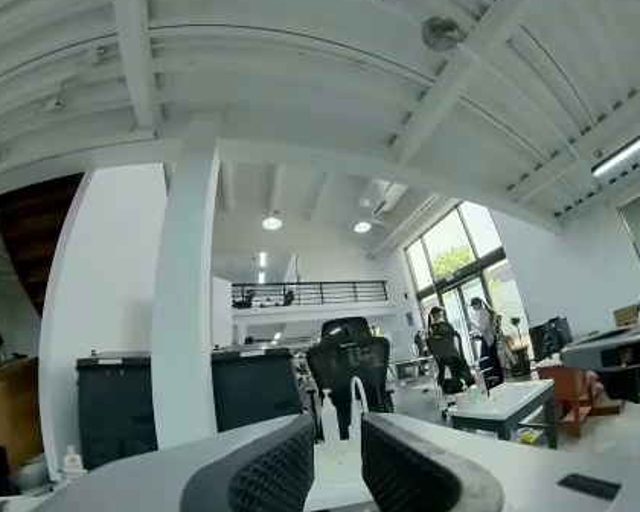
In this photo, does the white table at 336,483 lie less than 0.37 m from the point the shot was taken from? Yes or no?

no

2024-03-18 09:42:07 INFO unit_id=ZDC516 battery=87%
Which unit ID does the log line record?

ZDC516

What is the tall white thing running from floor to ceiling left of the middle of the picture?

A white pillar

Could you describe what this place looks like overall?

It is a bright, white-painted workspace with a high beamed ceiling, a railed upper level and tall windows at the far end. Office chairs, tables and large dark bins are spread around the floor, and a couple of people are near the windows. Two dark textured gripper jaws show at the bottom of the view.

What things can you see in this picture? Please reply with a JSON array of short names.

["gripper jaws", "office chairs", "tables", "black bins", "bottles", "white pillar", "people", "large windows", "balcony railing", "ceiling lights", "ceiling beams", "monitor"]

